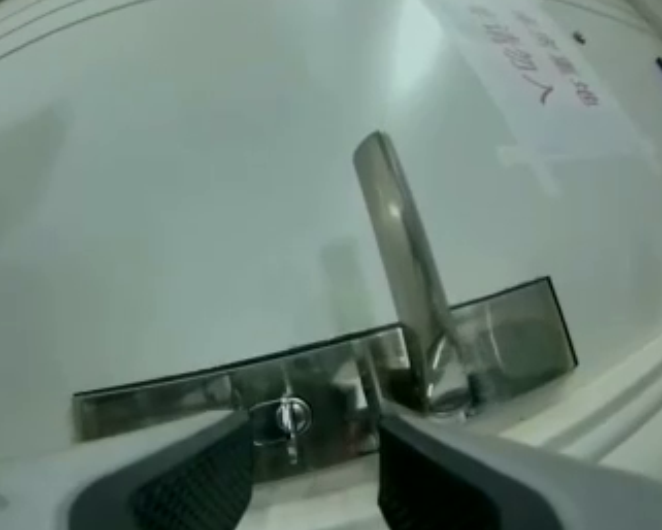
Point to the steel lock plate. [168, 396]
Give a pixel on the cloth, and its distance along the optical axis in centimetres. Not in frame.
